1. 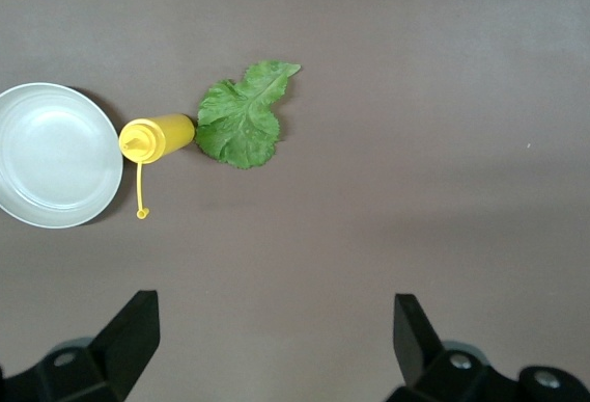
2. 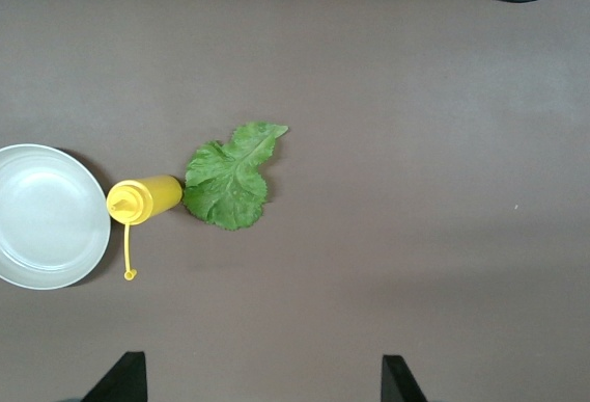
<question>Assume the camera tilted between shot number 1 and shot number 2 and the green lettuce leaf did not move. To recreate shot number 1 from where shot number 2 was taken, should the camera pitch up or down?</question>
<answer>Down.</answer>
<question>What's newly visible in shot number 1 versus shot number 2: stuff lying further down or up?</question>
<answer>Down.</answer>
